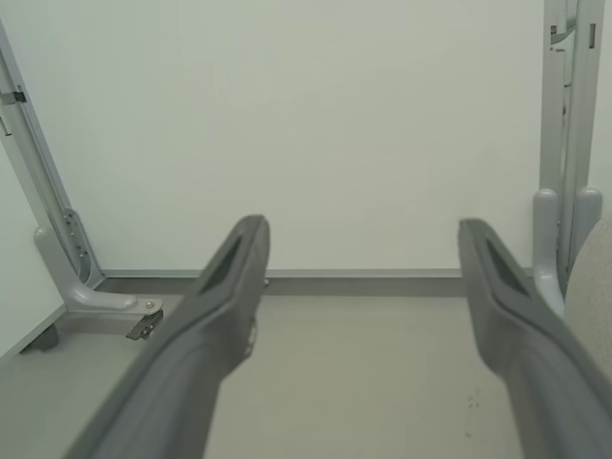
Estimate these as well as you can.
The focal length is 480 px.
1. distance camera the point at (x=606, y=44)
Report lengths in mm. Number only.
638
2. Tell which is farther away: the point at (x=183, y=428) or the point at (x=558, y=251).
point at (x=558, y=251)
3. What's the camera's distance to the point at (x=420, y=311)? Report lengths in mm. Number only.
908
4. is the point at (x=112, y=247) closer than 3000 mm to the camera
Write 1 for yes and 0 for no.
1
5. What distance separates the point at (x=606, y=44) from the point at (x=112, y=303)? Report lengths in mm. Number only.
983
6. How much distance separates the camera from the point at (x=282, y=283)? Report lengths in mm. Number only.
1074
